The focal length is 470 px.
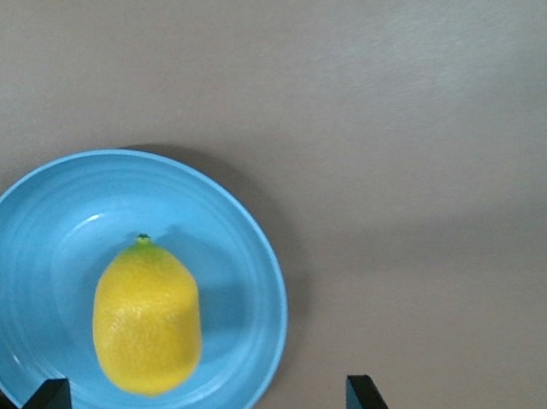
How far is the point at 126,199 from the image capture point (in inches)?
10.88

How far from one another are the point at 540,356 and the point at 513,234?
8.4 centimetres

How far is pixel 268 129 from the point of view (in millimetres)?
279

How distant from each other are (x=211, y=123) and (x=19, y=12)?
5.13 inches

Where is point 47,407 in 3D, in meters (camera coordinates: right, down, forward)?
(-0.063, 0.057, 0.125)

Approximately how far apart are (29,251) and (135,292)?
0.091 meters

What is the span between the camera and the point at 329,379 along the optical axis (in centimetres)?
31.1

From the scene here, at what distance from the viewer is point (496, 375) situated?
310 millimetres

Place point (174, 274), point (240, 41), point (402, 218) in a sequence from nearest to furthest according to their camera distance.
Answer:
point (174, 274), point (240, 41), point (402, 218)

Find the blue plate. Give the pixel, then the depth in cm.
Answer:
(22, 285), 28.2 cm

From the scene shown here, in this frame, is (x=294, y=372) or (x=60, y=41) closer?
(x=60, y=41)

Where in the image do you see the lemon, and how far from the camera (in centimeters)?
(147, 317), 23.6 centimeters

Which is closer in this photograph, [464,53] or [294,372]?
[464,53]

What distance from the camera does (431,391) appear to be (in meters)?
0.312

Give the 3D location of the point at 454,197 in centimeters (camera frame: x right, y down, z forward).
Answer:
(10.8, -0.4, 28.7)

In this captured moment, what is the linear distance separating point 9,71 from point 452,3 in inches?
10.23

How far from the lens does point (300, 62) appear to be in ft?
0.892

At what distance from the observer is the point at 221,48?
0.270m

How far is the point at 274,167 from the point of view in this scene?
0.283 metres
